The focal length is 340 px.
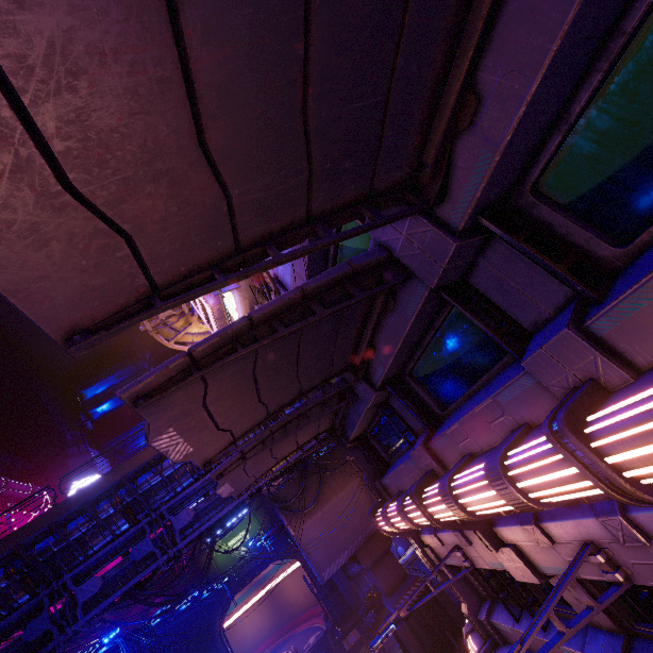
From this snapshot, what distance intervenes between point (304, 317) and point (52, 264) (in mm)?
3387

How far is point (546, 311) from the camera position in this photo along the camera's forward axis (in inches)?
170

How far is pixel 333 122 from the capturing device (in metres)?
2.94

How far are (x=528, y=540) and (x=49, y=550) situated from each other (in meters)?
21.8

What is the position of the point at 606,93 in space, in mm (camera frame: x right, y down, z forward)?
(2548, -2129, 3115)

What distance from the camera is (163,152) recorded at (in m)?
2.23

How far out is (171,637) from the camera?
29.4m

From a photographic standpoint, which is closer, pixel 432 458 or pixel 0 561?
pixel 432 458

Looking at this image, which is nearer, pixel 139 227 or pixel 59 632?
pixel 139 227

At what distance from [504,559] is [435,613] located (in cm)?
2107

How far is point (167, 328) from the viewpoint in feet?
69.2

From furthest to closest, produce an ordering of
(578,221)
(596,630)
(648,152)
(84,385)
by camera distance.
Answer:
(84,385) → (596,630) → (578,221) → (648,152)

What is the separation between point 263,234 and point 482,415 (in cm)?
463

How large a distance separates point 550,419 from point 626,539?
2.44m

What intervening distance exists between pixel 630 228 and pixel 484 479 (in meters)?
3.70

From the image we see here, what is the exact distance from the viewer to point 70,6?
1522 millimetres

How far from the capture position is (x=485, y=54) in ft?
10.1

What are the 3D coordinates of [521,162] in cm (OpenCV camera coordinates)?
(208, -176, 365)

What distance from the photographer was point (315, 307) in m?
4.81

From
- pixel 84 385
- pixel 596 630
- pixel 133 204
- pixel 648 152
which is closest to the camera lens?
pixel 133 204

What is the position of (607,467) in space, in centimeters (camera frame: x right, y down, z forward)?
(257, 129, 318)

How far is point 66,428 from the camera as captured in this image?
62.1 meters

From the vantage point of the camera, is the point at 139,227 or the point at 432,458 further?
the point at 432,458
